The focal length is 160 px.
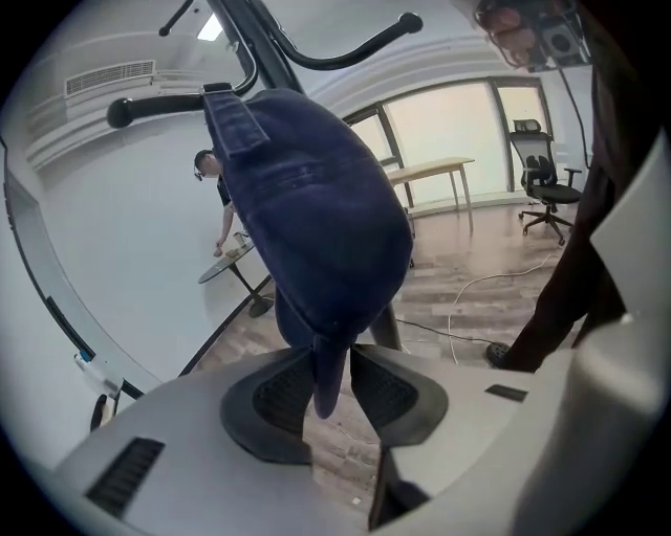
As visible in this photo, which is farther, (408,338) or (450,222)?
(450,222)

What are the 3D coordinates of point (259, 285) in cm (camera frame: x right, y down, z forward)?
(-114.4, 26.5, 226.8)

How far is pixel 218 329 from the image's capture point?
163.8 centimetres

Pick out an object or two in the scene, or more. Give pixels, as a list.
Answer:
- ceiling light (216,30)

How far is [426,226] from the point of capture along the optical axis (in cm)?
186.5

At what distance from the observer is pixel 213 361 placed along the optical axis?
1311mm

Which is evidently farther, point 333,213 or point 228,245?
point 228,245

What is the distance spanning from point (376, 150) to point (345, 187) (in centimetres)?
285.6

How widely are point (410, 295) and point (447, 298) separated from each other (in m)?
0.27

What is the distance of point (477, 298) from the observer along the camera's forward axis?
0.85 metres

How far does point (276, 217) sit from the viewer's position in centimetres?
7.7

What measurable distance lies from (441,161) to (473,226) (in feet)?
2.71

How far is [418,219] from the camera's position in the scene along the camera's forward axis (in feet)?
6.94

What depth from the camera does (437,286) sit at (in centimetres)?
109.0

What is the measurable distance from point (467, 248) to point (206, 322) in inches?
115.54

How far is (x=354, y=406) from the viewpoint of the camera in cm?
67.4

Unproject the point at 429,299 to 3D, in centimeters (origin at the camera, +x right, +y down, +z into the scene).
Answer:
(67.9, 23.1, 103.1)
